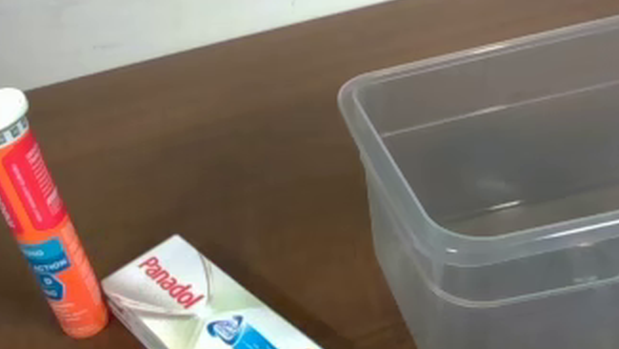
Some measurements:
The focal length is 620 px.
Question: Along the viewing direction, how far away is the spot at pixel (519, 92)?
Answer: 33.3 centimetres.

Question: checking depth order, the spot at pixel (216, 161) or the spot at pixel (206, 42) nearer the camera?
Answer: The spot at pixel (216, 161).

Question: how much farther is the spot at pixel (296, 136) compared to the spot at pixel (77, 306)
Answer: 14.9 centimetres.

Question: Find the depth of the spot at pixel (145, 235).
Answer: 37.9 centimetres.

Question: Camera-to-spot at pixel (315, 163) range?
Answer: 42.4 centimetres.

Question: How far from the spot at pixel (206, 42) is the spot at pixel (296, 136)?
Answer: 22.4 centimetres.

Question: How far are the spot at pixel (315, 163) and the spot at pixel (519, 92) from each other?
Answer: 14.1 centimetres.

